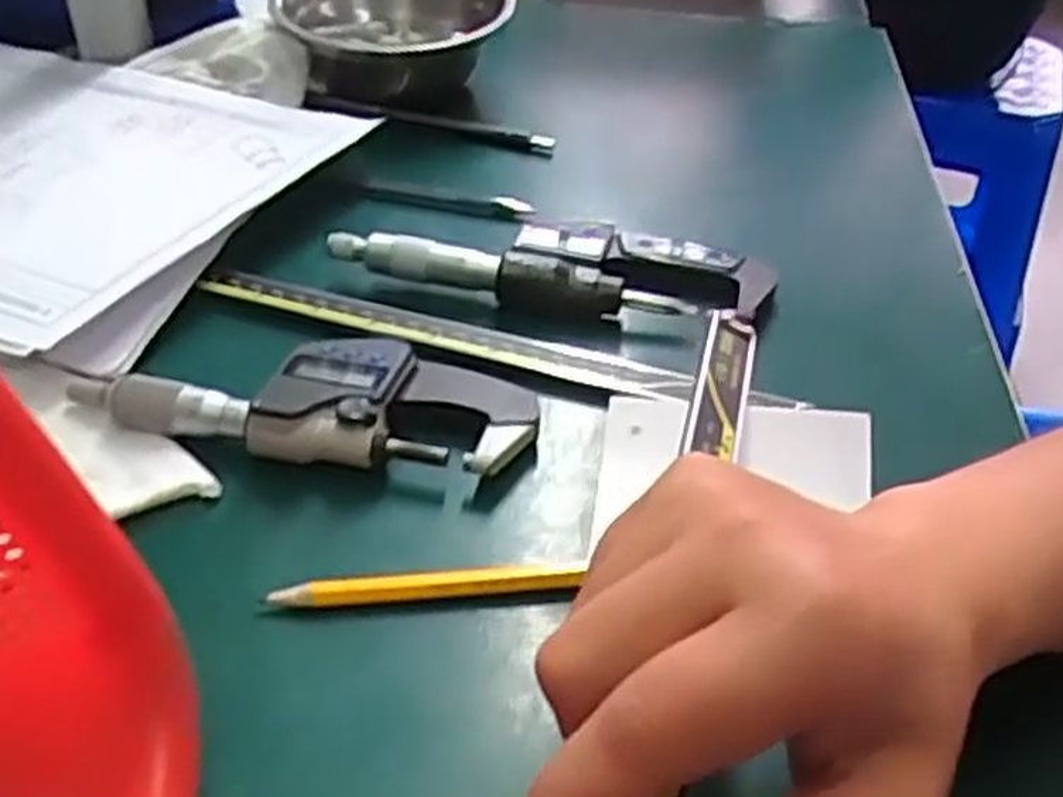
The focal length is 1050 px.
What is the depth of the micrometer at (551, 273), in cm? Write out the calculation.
Edge pixels: (330, 256), (766, 264)
Physical size: about 18.6 cm
Size in pixels = sqrt((766 - 330)^2 + (264 - 256)^2) = 436 px
Depth = focal length * physical size / size in pixels = 1050 * 18.6 / 436 = 44.8 cm
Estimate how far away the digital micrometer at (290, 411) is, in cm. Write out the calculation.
Edge pixels: (66, 390), (541, 414)
Physical size: about 16.6 cm
Size in pixels = sqrt((541 - 66)^2 + (414 - 390)^2) = 476 px
Depth = focal length * physical size / size in pixels = 1050 * 16.6 / 476 = 36.6 cm
